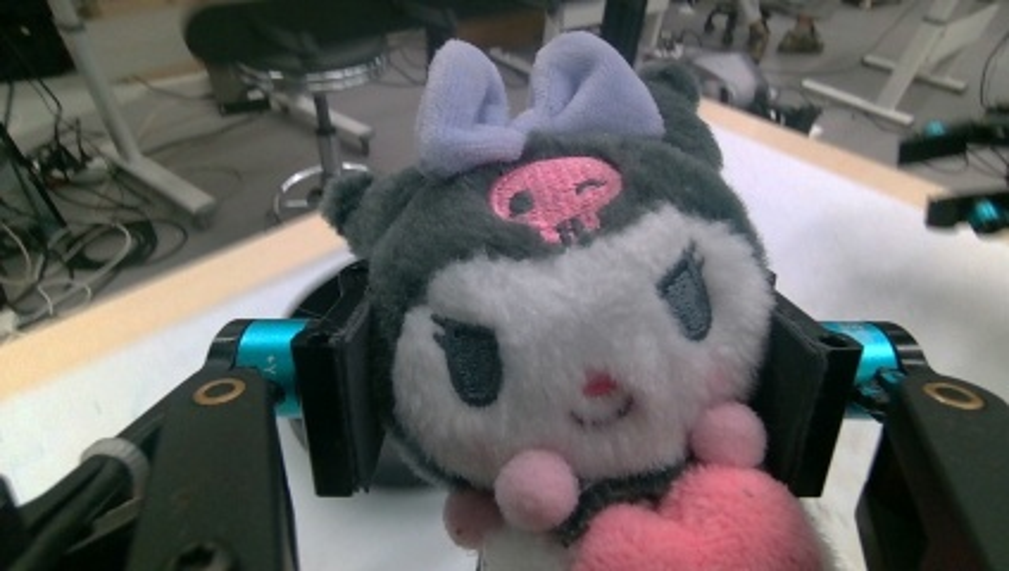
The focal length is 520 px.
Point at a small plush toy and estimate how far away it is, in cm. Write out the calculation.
Position in the image: (558, 243)
Opposite edges: (374, 353), (767, 279)
Size in the image = √((767 - 374)² + (353 - 279)²) = 400 px
True size ≈ 6.3 cm
Distance from the camera = focal length × true size / size in the image = 520 × 6.3 / 400 = 8.2 cm
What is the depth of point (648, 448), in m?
0.073
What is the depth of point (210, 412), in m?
0.066
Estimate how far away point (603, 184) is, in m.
0.080
